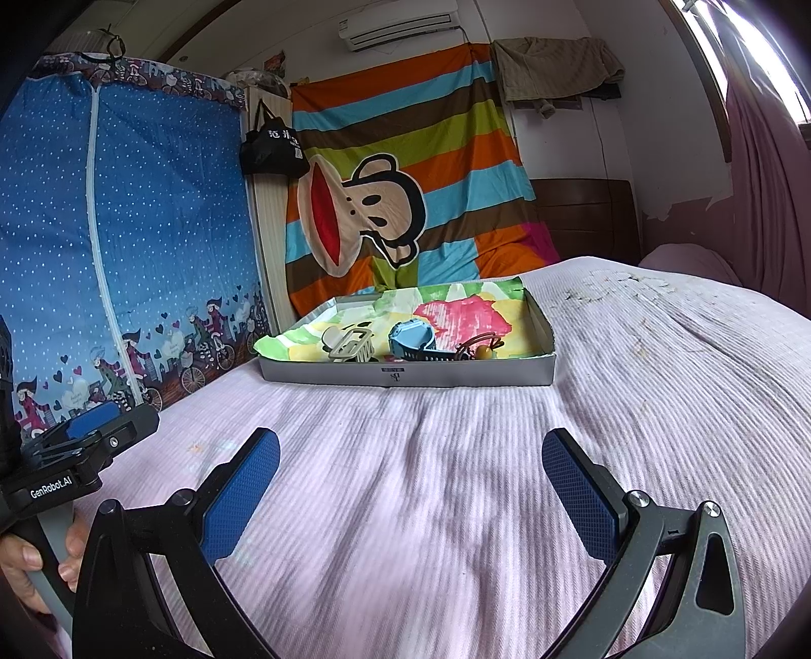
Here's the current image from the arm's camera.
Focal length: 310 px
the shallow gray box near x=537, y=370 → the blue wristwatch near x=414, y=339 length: 15.1 centimetres
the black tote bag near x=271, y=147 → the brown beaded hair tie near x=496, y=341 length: 129.3 centimetres
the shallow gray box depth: 28.0 centimetres
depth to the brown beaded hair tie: 38.3 centimetres
